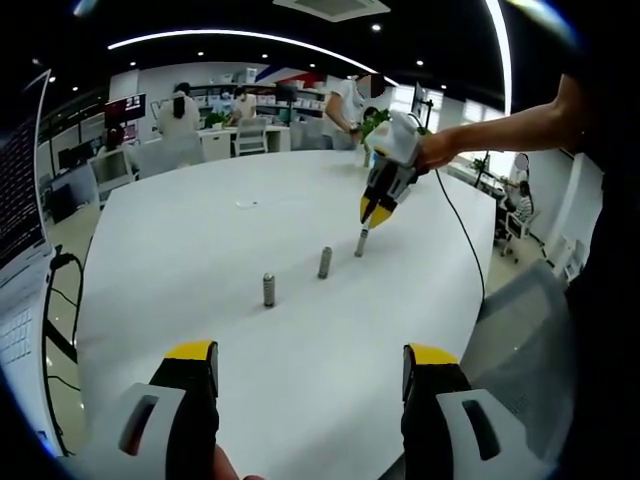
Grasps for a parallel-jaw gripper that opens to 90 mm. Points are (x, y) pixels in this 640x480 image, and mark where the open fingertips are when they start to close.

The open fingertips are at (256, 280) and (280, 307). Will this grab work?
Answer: Yes

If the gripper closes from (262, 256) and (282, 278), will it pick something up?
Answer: No

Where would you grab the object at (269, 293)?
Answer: [[256, 293], [282, 292]]

